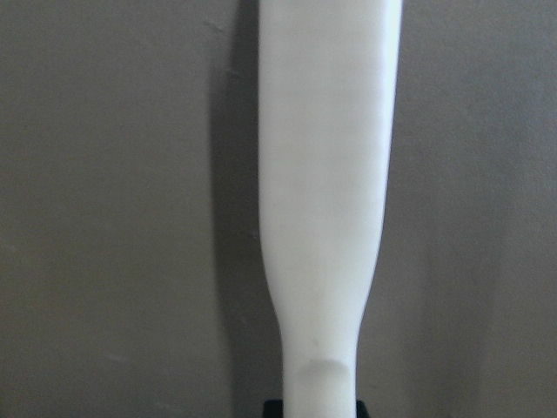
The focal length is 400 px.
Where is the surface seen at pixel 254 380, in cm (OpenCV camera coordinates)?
(-1.2, 8.3, 19.4)

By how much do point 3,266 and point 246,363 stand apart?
12.1 cm

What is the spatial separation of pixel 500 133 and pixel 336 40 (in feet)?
0.309

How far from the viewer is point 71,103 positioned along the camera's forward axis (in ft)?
0.582

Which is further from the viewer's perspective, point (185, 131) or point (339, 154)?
point (185, 131)

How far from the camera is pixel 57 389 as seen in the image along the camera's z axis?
7.50 inches

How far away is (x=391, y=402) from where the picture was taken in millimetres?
197

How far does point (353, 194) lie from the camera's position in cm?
15.0

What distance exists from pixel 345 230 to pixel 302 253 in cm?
1.8

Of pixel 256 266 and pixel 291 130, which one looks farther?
pixel 256 266

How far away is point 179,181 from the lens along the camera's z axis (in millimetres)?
183

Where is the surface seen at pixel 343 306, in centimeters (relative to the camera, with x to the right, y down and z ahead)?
(2.3, 3.6, 14.7)

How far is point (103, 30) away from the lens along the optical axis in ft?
0.572

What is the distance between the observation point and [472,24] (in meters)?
0.179

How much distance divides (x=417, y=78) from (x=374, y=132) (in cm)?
4.9

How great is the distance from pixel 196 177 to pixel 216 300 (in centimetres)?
5.8

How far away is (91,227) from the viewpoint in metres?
0.184

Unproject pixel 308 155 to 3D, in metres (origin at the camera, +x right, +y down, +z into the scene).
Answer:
(0.011, -0.019, 0.149)

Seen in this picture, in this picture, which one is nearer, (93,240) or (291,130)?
(291,130)

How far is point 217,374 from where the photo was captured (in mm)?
193

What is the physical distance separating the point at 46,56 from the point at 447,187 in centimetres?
18.9
